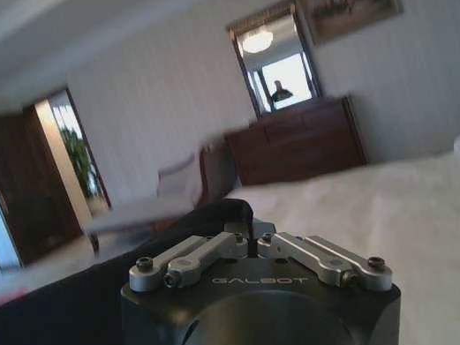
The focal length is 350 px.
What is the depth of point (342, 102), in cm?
281.2
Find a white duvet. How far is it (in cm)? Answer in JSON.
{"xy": [438, 216], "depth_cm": 79.0}
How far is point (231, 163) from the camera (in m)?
3.541
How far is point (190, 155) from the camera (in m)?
3.971
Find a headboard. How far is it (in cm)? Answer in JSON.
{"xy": [306, 141], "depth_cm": 297.8}
